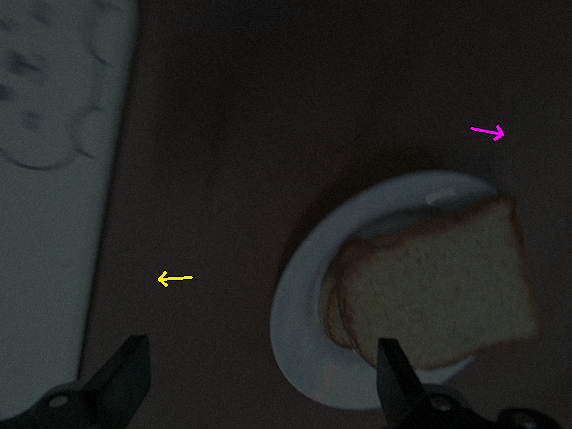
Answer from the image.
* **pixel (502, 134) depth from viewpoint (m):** 0.307
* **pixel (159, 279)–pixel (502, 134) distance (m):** 0.290
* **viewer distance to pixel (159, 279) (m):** 0.287
